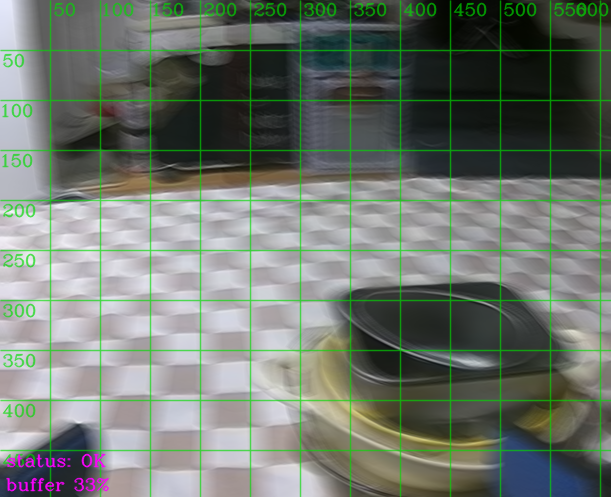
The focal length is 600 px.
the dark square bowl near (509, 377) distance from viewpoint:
31.8 cm
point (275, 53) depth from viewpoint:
218.2 cm
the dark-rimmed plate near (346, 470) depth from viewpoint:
34.1 cm
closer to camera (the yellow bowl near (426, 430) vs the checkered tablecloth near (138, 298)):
the yellow bowl
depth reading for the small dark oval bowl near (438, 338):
38.4 cm
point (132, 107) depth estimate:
237.8 cm
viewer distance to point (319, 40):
213.8 cm
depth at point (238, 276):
60.4 cm
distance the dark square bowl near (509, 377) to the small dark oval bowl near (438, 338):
7.2 cm
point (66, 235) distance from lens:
70.6 cm
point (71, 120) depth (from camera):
249.4 cm
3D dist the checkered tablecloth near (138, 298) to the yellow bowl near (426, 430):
34.4 cm
